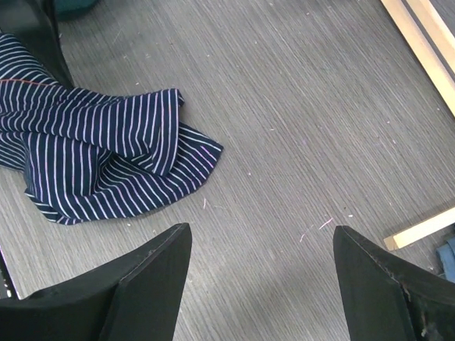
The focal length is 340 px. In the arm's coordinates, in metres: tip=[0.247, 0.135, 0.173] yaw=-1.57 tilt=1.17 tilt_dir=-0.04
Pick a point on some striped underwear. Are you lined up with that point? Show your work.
Striped underwear: at (104, 151)
Spot straight below the gripper: (247, 264)
Error right in the picture: about -0.125 m
Error up in the picture: about 0.089 m
Picture right, in the arm's axes = (cos(yaw), sin(yaw)) = (cos(-1.57), sin(-1.57)) = (0.001, -1.000)
Picture up, in the arm's axes = (-sin(yaw), cos(yaw)) = (1.000, 0.001)
Move = error right * picture right + error up * picture up = -0.125 * (0.001, -1.000) + 0.089 * (1.000, 0.001) = (0.089, 0.125) m
Target = tip + move = (0.247, 0.135) + (0.089, 0.125) = (0.336, 0.260) m
Distance to move = sqrt(0.089^2 + 0.125^2) = 0.153 m
Lined up (within 0.02 m)? 0.153 >= 0.02, so no
